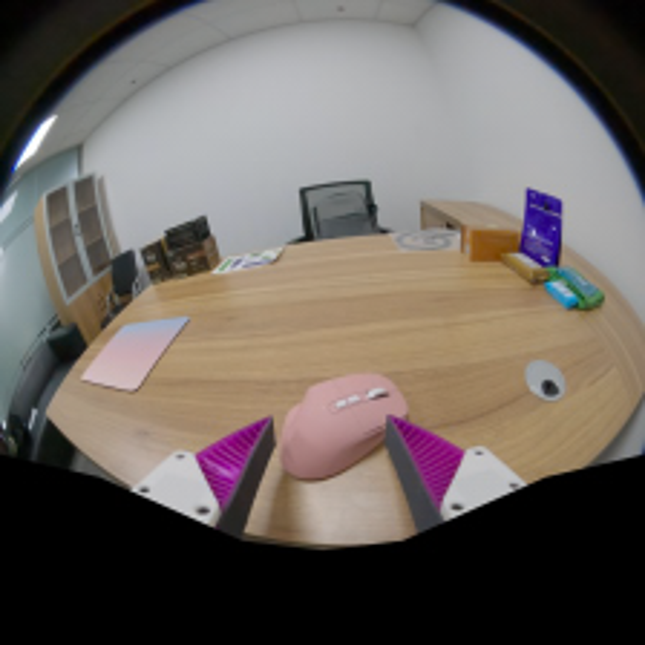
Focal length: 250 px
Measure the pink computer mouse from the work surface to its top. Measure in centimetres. 4.2 cm
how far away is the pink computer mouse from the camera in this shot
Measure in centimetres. 18.7 cm
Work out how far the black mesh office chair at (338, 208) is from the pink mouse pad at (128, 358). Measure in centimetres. 119.7 cm
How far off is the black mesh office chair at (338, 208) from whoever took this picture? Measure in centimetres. 124.8 cm
